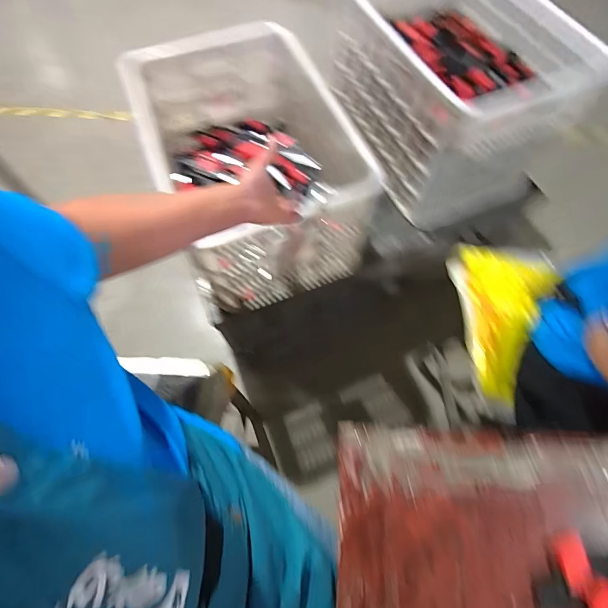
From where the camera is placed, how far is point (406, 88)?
84.2 centimetres

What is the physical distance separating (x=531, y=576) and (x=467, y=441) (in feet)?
0.511

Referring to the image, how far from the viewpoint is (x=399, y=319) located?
1.637 m

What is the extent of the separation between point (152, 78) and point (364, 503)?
1.092 meters

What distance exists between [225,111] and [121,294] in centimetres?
81.2

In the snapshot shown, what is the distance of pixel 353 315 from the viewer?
1.641 meters

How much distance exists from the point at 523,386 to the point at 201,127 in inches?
44.10

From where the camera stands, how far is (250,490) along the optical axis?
43.0 cm

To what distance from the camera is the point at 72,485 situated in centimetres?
17.8

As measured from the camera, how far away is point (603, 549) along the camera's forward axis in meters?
0.433

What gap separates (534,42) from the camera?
91.2 centimetres

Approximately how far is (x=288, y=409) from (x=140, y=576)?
1029mm

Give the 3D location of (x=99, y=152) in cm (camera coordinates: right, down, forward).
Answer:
(-101.7, -75.2, 175.7)

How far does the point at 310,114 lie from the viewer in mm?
1103

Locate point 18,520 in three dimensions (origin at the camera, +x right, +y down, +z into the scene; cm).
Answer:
(-12.4, 9.5, 15.4)

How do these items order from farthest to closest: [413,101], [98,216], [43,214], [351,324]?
[351,324], [413,101], [98,216], [43,214]

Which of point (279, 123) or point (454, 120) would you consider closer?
point (454, 120)

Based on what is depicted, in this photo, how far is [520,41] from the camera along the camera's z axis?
924 millimetres

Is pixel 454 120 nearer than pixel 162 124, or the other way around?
pixel 454 120

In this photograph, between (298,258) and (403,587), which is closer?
(403,587)

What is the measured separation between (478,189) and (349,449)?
0.925m

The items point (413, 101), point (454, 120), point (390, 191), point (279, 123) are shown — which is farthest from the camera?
point (279, 123)

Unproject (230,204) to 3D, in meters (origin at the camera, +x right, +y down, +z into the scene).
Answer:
(-0.098, -0.132, 0.468)
